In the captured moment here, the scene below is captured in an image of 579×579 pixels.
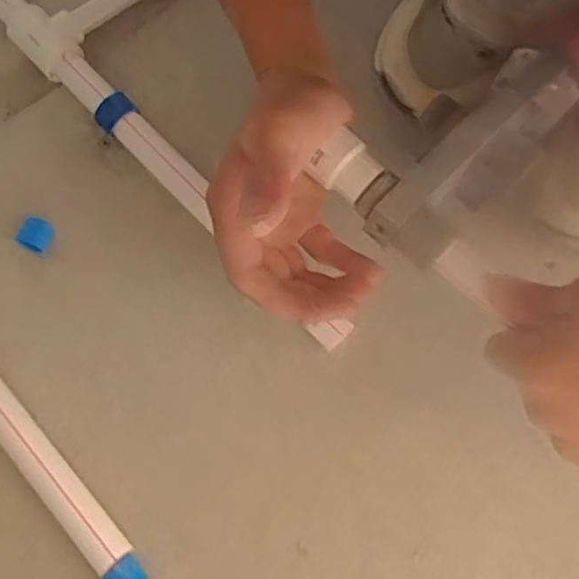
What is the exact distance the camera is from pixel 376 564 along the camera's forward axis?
17.40 inches

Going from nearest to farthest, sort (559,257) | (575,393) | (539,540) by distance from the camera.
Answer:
(575,393) < (539,540) < (559,257)

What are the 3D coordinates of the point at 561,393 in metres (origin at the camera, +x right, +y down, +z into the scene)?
(0.122, 0.046, 0.312)

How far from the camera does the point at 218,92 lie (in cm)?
53.8

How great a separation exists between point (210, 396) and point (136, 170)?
188mm

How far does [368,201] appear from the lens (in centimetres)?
38.0

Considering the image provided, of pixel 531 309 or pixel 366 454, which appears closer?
pixel 531 309

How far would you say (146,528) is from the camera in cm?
43.8

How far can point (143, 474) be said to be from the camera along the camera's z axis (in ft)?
1.478

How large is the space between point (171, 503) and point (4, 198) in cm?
26.2

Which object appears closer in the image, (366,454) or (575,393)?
(575,393)

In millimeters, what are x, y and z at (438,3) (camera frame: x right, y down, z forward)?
(114, -221, 503)

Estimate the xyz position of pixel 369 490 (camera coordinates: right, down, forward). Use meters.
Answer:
(0.052, 0.130, 0.453)

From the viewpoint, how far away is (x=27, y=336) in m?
0.482

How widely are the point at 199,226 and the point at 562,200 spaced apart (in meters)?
0.266

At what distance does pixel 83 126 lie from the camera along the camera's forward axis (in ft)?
1.734

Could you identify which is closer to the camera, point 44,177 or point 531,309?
point 531,309

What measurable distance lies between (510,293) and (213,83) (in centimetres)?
31.2

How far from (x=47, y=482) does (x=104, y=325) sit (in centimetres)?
11.3

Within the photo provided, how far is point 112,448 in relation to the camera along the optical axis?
0.458 m

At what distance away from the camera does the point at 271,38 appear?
36.6 cm

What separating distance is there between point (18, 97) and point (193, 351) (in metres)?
0.267

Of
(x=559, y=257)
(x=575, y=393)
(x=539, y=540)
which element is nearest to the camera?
(x=575, y=393)
